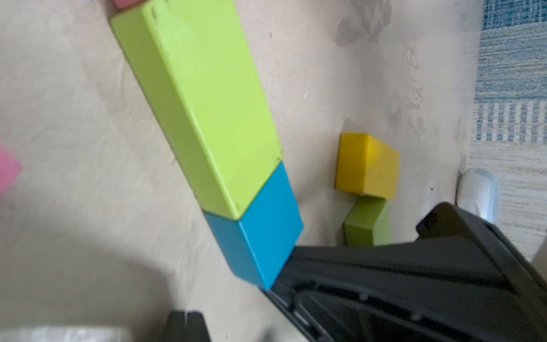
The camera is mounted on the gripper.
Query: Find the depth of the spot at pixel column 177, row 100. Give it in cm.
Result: Maybe 7.3 cm.
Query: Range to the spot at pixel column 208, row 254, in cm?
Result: The camera is 10.2 cm from the spot at pixel column 208, row 254.
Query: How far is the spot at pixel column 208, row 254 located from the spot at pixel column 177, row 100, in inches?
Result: 1.9 in or so.
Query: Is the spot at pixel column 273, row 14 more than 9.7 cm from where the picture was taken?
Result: yes
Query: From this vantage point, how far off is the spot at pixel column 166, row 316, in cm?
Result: 9.0 cm, roughly.
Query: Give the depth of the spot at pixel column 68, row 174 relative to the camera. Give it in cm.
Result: Looks like 6.1 cm.
